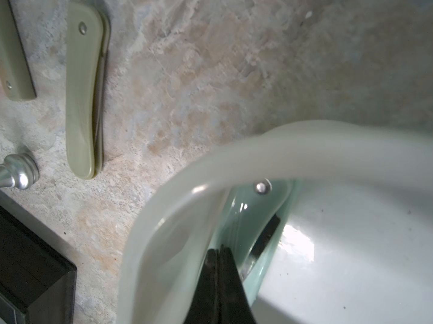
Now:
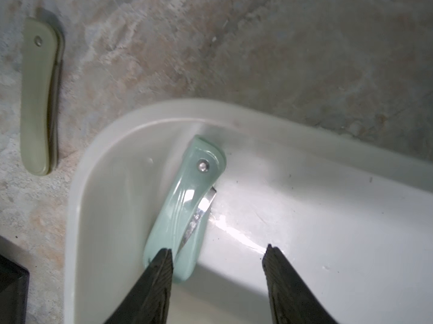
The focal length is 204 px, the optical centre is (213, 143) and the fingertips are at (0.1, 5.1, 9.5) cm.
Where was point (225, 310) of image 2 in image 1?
out of view
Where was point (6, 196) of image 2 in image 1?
[55, 193]
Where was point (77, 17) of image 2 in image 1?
out of view
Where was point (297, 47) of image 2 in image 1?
out of view
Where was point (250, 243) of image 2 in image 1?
[331, 285]
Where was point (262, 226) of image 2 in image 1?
[352, 270]
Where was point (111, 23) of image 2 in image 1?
[165, 2]
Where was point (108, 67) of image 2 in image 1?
[160, 58]
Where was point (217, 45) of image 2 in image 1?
[312, 23]
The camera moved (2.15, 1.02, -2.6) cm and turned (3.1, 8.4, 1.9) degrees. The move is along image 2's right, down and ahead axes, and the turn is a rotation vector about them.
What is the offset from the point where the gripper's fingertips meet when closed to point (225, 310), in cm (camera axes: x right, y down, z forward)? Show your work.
Same point in image 1: out of view, so can't triangulate
Depth ≈ 14.8 cm
Right of the camera ≈ 0.8 cm
Down from the camera ≈ 11.4 cm
Offset = (right, down, depth) - fingertips = (0.8, 11.4, 14.8) - (0.1, 5.1, 9.5) = (0.7, 6.3, 5.3) cm
Would closing now pinch that exact spot? no
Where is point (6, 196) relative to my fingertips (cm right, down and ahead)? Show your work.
Same point in image 1: (55, 193)
Lens distortion: small
With the camera's turn undone = (55, 193) rotated by (-3.1, -8.4, -1.9) degrees = (-1, 220)
Parallax in y = 220 - 196 = 24 px
Pixels from centre = 220 - 143 = 77 px
Depth = (focal length × move down - pixels from centre × move ahead) / parallax = (204 × 1.02 - 77 × (-2.6)) / 24 = (208.08 - (-200.2)) / 24 = 408.28 / 24 = 17.0 cm
Right of the camera ≈ -17.3 cm
Down from the camera ≈ 4.2 cm
Offset = (right, down, depth) - fingertips = (-17.3, 4.2, 17.0) - (0.1, 5.1, 9.5) = (-17.4, -0.9, 7.5) cm
Would closing now pinch that exact spot? no
